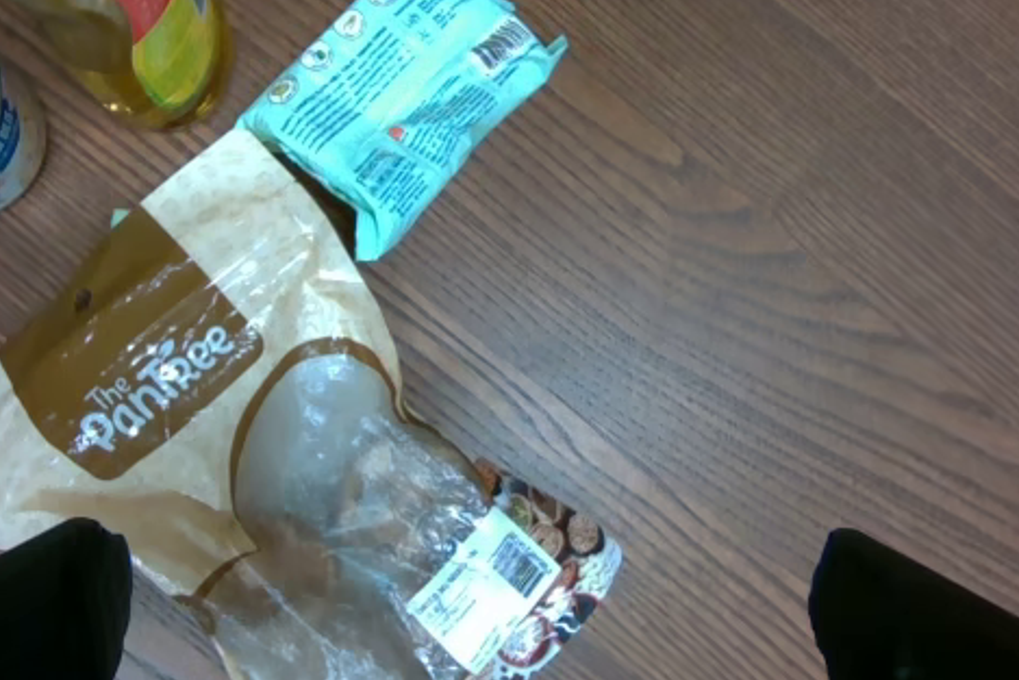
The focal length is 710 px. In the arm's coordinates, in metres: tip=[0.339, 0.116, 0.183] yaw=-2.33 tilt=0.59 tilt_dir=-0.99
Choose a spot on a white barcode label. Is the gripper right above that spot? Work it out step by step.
White barcode label: at (492, 570)
Going straight down, the gripper lands at: (388, 455)
Gap right in the image ~ 0.039 m
Gap up in the image ~ -0.041 m
Image right, in the arm's axes = (cos(yaw), sin(yaw)) = (cos(-2.33), sin(-2.33)) = (-0.688, -0.725)
Image up, in the arm's axes = (-sin(yaw), cos(yaw)) = (0.725, -0.688)
Move = gap right * image right + gap up * image up = 0.039 * (-0.688, -0.725) + (-0.041) * (0.725, -0.688) = (-0.057, 0.000) m
Target = tip + move = (0.339, 0.116) + (-0.057, 0.000) = (0.282, 0.116) m
Length of the move = sqrt((-0.057)**2 + 0.000**2) = 0.057 m
Lined up (within 0.02 m)? 0.057 >= 0.02, so no
